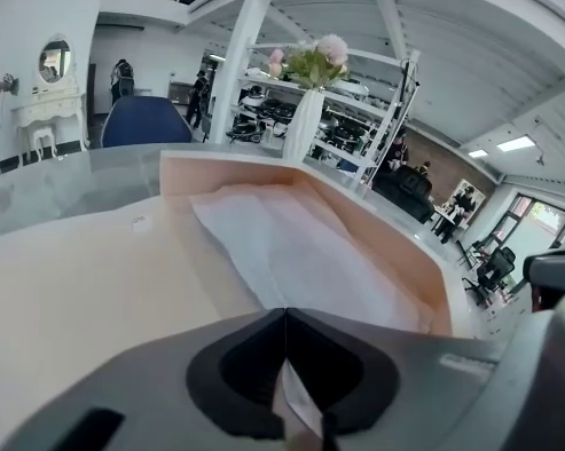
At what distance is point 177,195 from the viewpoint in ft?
0.622

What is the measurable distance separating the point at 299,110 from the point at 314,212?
32.5cm

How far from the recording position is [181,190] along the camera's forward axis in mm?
189

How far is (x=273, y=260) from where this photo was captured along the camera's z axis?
14.7 cm

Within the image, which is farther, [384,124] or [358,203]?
[384,124]

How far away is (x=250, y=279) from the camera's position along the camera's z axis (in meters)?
0.132

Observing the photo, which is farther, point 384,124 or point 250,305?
point 384,124

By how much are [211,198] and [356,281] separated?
0.187m

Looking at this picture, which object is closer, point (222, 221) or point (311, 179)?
point (222, 221)

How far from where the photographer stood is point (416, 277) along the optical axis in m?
0.166

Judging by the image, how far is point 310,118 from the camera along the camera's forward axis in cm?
40.1

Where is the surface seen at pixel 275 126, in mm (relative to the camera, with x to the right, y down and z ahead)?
(-74, -1057, 1686)

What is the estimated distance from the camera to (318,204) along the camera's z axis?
240mm

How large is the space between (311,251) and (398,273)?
0.393 ft

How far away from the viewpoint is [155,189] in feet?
0.671

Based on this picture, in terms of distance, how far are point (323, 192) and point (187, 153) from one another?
0.603 ft

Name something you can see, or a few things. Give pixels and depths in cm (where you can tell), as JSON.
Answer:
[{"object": "pink card folder", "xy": [69, 303]}, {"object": "white paper sheet", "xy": [287, 244], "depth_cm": 16.1}]

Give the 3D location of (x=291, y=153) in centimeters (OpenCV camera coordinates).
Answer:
(2.5, -19.8, 45.3)
